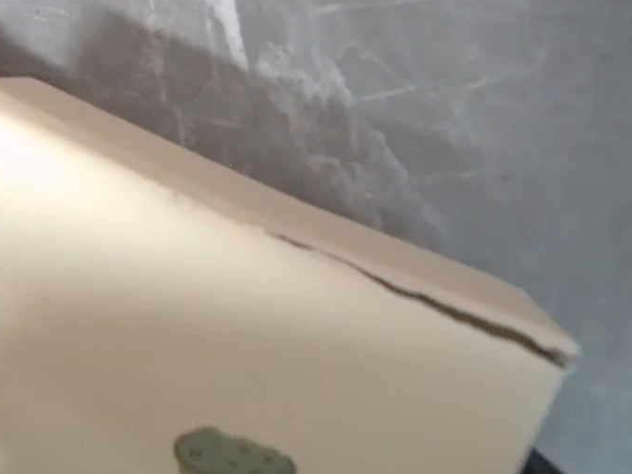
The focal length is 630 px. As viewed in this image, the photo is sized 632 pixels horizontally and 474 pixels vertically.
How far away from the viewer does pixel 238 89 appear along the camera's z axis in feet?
0.391

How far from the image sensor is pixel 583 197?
132mm

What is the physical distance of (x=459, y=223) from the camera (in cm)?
13.1

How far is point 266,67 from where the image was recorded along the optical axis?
0.119 meters

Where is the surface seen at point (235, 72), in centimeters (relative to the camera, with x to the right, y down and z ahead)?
(-1.6, -2.9, 11.8)

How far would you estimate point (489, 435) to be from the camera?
0.088m

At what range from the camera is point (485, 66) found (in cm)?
12.4

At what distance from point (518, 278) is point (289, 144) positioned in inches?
1.92

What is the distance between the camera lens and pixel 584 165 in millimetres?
130

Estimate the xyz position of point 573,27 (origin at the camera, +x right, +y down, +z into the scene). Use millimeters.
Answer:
(45, -36, 124)

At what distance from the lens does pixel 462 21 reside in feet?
0.397

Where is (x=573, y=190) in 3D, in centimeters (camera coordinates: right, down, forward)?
(4.5, -0.9, 13.1)

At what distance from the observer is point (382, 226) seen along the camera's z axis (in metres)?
0.129
